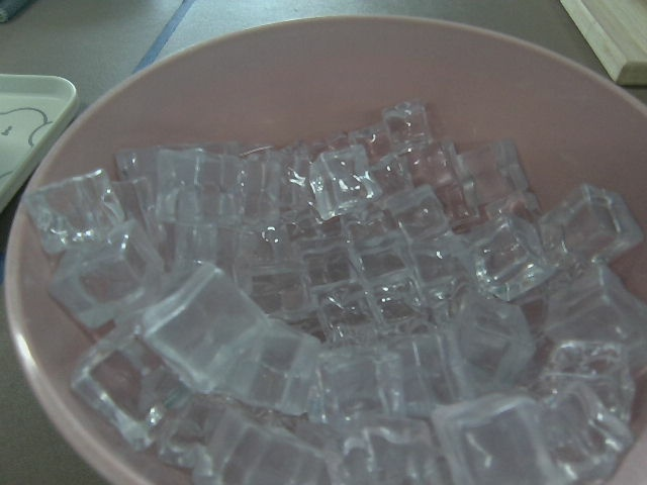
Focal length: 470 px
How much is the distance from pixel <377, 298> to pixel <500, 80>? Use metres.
~0.109 m.
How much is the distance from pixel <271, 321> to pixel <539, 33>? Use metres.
~0.386 m.
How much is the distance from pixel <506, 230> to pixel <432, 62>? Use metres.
~0.084 m.
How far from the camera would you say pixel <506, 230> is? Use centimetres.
~18.3 cm.
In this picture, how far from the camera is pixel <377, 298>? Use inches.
~7.5 in.
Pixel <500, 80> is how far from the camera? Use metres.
~0.203 m.
